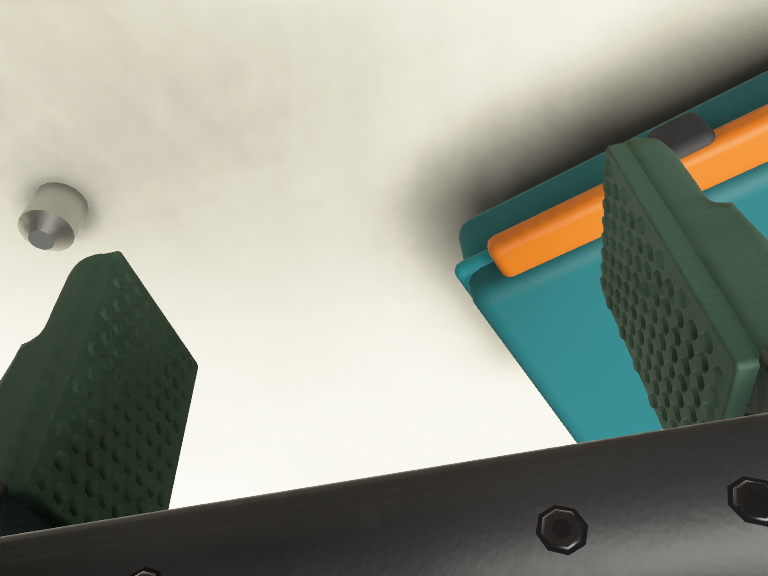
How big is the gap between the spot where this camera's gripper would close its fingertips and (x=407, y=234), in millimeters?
166

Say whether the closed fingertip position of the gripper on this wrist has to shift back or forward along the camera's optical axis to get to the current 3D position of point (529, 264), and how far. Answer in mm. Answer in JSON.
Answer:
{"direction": "forward", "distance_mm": 86}

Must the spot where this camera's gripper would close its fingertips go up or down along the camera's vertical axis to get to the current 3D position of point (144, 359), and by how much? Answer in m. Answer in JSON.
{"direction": "down", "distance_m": 0.018}

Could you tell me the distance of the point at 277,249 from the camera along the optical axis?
298 millimetres

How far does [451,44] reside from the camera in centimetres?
23.4

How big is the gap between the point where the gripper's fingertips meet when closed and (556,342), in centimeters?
13.1

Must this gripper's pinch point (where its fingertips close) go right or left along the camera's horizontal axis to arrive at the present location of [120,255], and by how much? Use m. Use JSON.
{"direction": "left", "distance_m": 0.050}

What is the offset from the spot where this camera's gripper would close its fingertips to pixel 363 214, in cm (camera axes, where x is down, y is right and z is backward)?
(-3.0, -0.7, -15.5)

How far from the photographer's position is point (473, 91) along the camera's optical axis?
24.8cm

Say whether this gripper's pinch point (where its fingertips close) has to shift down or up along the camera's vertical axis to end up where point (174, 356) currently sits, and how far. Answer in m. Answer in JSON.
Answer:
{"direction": "down", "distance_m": 0.019}

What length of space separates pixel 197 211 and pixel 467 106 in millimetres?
127

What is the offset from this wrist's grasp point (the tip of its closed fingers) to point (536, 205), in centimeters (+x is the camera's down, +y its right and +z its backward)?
(-2.8, 6.0, -10.5)

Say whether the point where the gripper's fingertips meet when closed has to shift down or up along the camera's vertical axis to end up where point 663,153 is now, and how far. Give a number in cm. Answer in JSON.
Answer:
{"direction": "up", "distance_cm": 1.9}

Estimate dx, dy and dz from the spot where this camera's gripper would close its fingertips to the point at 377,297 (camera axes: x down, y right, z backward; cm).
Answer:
(0.9, -0.1, -19.2)

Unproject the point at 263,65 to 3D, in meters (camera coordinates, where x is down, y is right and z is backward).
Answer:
(-0.085, -0.046, -0.236)

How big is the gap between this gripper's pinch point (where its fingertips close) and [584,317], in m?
0.127

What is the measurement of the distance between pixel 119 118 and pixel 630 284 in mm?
212

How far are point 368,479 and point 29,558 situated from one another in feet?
0.129

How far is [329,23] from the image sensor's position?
22.7 centimetres

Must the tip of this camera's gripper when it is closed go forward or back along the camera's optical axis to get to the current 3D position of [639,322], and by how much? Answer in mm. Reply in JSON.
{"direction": "back", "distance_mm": 20}
